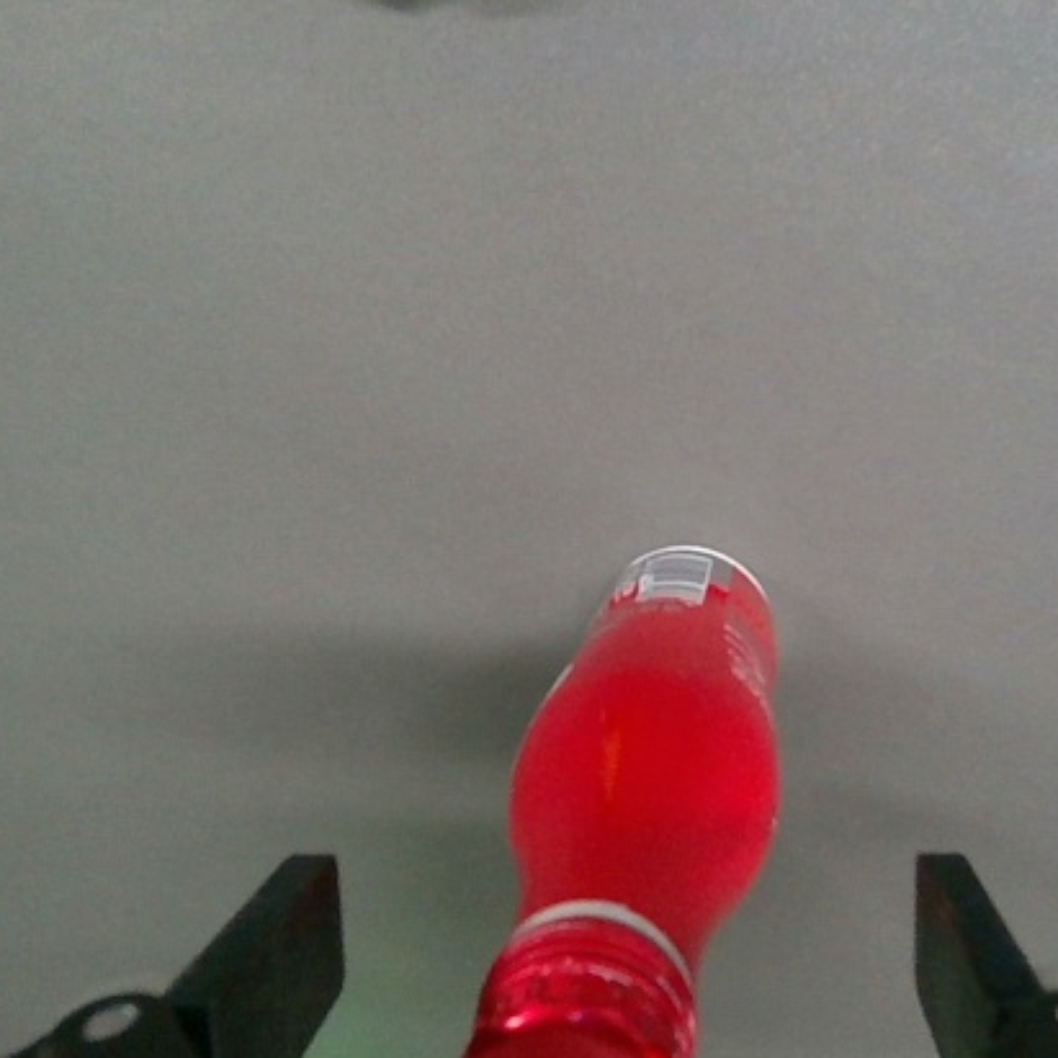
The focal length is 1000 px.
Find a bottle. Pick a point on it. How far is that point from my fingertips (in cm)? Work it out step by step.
Where the fingertips would meet: at (616, 875), depth ≈ 15.5 cm
Bottle: at (644, 804), depth ≈ 16.7 cm
Ahead = object depth − fingertip depth = 16.7 − 15.5 = 1.2 cm
Right of the fingertips ≈ 0.4 cm
Down from the fingertips ≈ -0.8 cm
Total distance = √(ahead² + right² + down²) = √(1.2² + 0.4² + (-0.8)²) = 1.5 cm
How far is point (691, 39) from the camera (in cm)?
26.4
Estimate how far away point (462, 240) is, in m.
0.278
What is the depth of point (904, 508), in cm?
28.9
